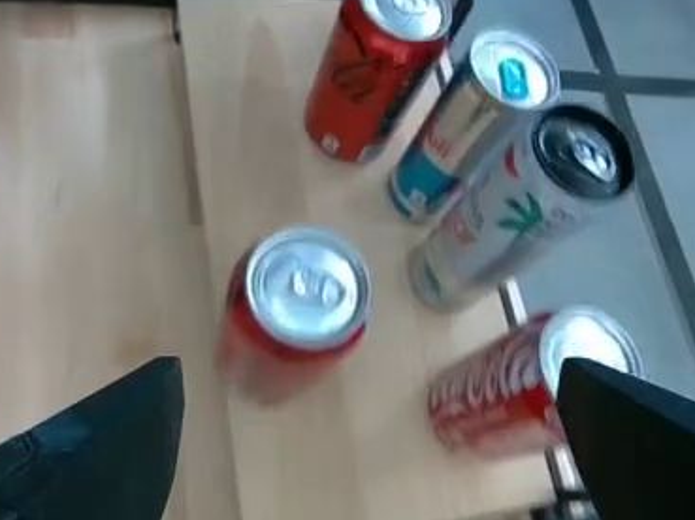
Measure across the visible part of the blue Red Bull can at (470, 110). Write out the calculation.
Physical size ~ 13.1 cm
Endpoints: (388, 189), (539, 46)
Size in the image = sqrt((539 - 388)**2 + (189 - 46)**2) = 208 px
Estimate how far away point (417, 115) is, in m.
0.46
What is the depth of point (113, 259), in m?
0.41
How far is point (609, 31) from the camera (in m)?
1.88
